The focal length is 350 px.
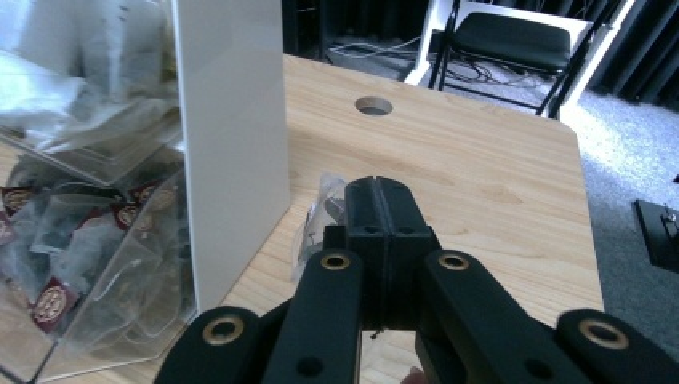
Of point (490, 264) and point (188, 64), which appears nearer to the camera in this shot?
point (188, 64)

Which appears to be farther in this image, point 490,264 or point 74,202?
point 490,264

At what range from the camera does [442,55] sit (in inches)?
48.75

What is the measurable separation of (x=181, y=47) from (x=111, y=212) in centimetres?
9.1

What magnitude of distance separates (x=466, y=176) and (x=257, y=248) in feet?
0.740

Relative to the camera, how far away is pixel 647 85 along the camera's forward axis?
178.5 cm

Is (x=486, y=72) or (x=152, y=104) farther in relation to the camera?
(x=486, y=72)

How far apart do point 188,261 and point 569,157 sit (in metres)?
0.413

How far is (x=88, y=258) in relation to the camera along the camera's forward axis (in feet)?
0.532

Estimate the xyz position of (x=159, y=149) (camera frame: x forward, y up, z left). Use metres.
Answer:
(0.163, 0.020, 0.084)

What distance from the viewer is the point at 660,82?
1739 mm

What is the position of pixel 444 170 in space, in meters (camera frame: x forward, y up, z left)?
(0.369, 0.023, -0.112)

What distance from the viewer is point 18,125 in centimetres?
12.0

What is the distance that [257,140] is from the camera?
0.224 meters

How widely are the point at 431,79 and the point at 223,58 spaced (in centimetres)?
122.6

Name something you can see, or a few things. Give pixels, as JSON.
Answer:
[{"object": "small see-through packet", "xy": [322, 215]}]

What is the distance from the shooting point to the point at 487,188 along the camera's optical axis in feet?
1.153

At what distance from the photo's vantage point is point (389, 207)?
0.096m
